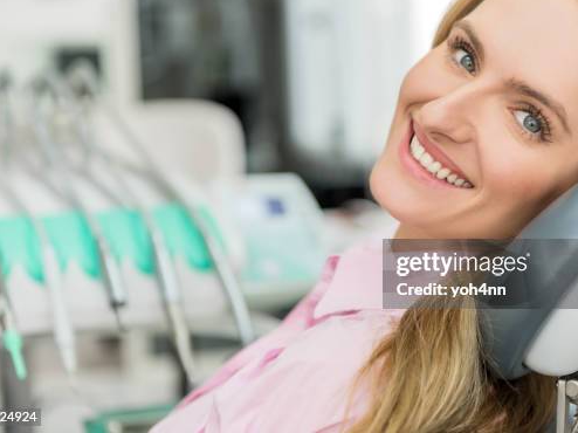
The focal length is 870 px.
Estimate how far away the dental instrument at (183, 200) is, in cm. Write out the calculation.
Edge pixels: (83, 63), (254, 332)
Actual size ≈ 33.7 cm
Apparent size = sqrt((254 - 83)^2 + (332 - 63)^2) = 319 px
Distance = focal length * actual size / apparent size = 870 * 33.7 / 319 = 91.9 cm
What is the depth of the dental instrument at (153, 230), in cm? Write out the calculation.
Edge pixels: (67, 78), (194, 365)
Actual size ≈ 31.3 cm
Apparent size = sqrt((194 - 67)^2 + (365 - 78)^2) = 314 px
Distance = focal length * actual size / apparent size = 870 * 31.3 / 314 = 86.7 cm
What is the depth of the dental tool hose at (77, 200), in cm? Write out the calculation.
Edge pixels: (43, 81), (123, 330)
Actual size ≈ 25.3 cm
Apparent size = sqrt((123 - 43)^2 + (330 - 81)^2) = 262 px
Distance = focal length * actual size / apparent size = 870 * 25.3 / 262 = 84.0 cm
